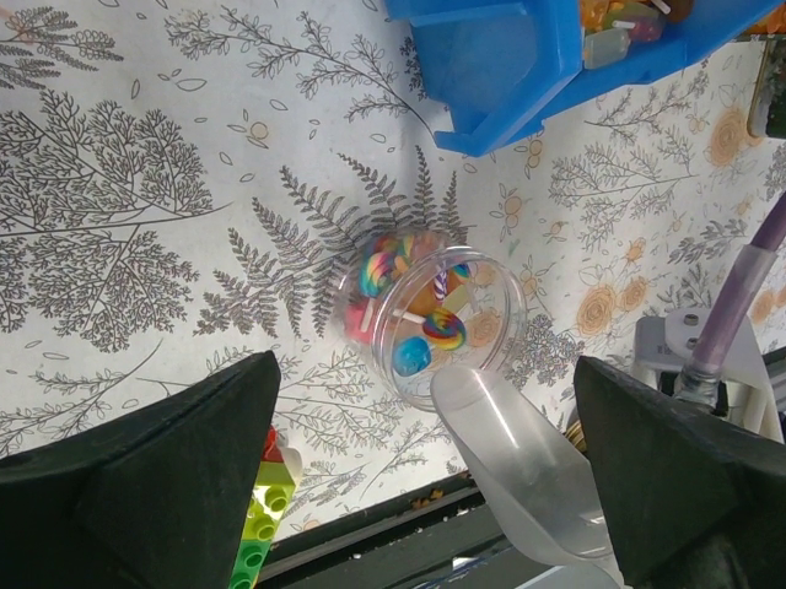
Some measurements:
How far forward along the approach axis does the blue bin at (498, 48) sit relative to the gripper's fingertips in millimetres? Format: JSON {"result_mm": 115}
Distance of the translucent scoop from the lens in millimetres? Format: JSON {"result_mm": 241}
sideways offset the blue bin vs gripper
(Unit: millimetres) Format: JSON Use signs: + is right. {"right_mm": 27}
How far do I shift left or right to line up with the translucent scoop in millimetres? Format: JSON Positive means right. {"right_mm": 48}
